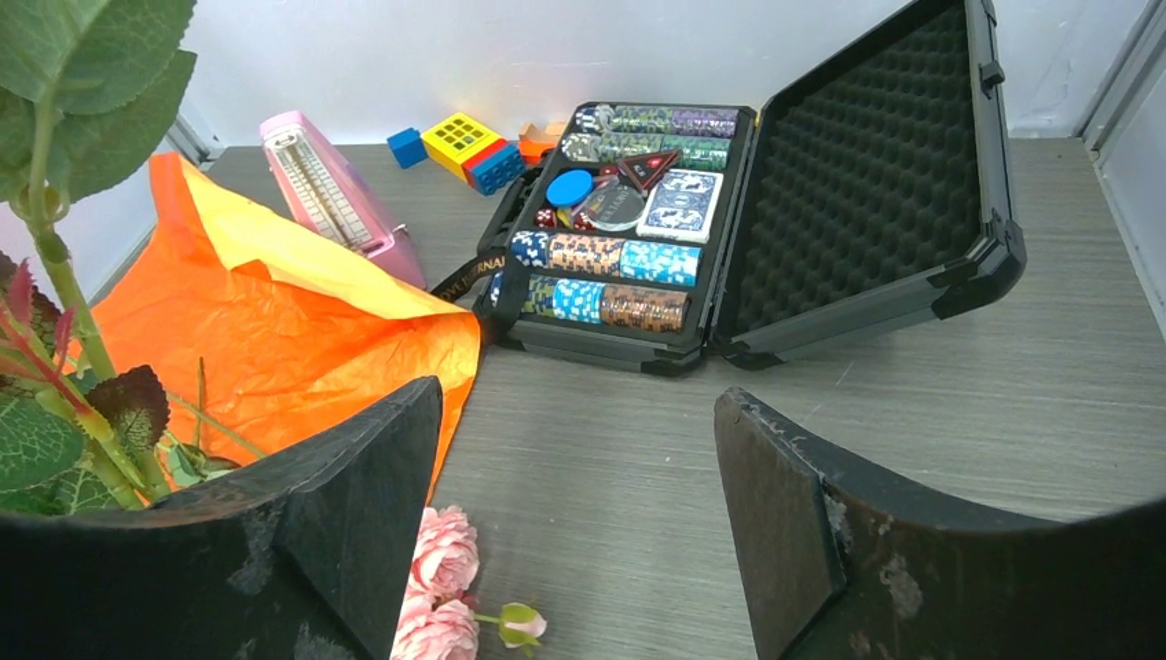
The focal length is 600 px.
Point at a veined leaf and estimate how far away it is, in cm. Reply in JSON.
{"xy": [103, 143], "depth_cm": 12.5}
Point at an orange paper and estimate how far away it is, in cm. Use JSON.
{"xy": [245, 294], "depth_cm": 67.7}
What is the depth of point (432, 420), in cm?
14.8
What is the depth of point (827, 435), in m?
0.469
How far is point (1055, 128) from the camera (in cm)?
63.9
